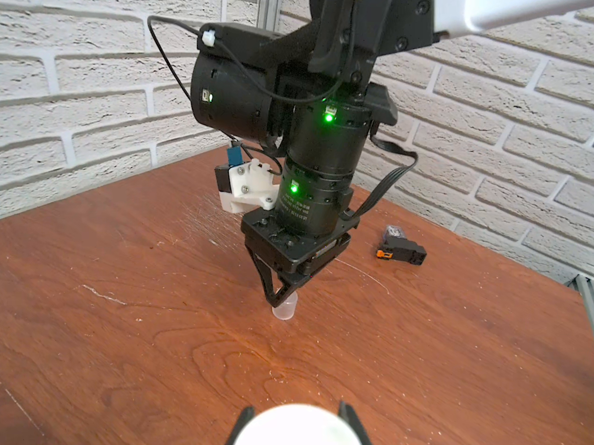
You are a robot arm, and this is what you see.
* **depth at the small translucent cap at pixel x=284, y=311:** 0.352 m
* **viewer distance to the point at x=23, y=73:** 0.391 m
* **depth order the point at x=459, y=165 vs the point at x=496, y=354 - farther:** the point at x=459, y=165
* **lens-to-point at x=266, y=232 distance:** 0.266 m
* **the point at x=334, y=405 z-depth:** 0.288 m
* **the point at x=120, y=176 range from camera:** 0.549 m
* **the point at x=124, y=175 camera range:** 0.557 m
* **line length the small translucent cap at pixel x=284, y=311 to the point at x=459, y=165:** 0.458 m
